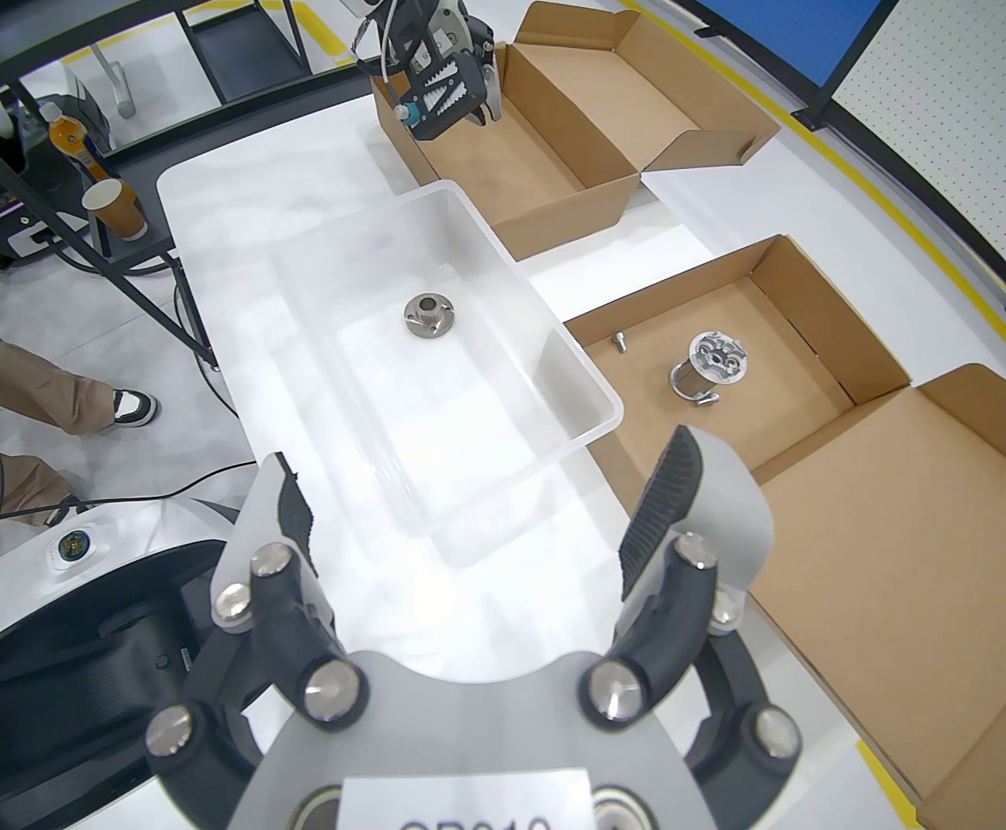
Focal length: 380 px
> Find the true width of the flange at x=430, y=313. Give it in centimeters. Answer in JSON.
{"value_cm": 5.4}
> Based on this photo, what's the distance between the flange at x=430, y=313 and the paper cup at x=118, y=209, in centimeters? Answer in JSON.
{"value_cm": 69.1}
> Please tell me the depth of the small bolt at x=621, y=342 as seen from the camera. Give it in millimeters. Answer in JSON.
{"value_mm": 420}
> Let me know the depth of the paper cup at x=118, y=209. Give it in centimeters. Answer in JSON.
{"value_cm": 62.0}
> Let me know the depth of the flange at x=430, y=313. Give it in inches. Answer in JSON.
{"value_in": 15.9}
